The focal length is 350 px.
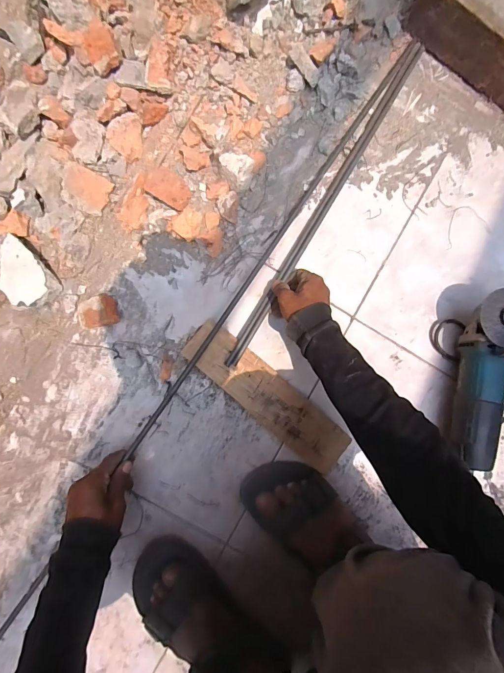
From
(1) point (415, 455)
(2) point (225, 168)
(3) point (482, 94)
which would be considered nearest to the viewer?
(1) point (415, 455)

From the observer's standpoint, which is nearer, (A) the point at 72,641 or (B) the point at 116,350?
(A) the point at 72,641

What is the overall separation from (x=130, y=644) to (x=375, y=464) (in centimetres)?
46.0

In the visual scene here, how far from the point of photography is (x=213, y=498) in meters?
0.531

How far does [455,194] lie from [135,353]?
575 mm

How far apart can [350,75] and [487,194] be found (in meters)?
0.297

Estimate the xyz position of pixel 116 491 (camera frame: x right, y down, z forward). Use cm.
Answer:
(-17.3, 19.9, 45.5)

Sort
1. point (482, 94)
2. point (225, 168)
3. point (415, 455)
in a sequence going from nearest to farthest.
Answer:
1. point (415, 455)
2. point (225, 168)
3. point (482, 94)

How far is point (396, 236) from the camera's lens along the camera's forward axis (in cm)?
55.4

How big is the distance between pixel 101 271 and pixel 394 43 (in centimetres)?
59.6

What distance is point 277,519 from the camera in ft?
1.659

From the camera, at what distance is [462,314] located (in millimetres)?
544

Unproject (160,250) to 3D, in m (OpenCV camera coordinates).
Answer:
(-0.139, -0.132, 0.541)

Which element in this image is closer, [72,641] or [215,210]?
[72,641]

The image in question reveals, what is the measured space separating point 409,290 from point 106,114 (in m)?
0.537

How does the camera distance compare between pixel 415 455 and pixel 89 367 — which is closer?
pixel 415 455

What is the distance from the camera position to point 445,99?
56.4 centimetres

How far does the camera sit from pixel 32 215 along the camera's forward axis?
1.786 ft

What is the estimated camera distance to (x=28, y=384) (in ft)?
1.722

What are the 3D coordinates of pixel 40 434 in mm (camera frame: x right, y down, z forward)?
(-306, 143, 522)

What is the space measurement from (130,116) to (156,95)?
1.96 inches

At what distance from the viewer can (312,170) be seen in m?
0.551

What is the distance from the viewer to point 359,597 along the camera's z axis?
18.9 centimetres
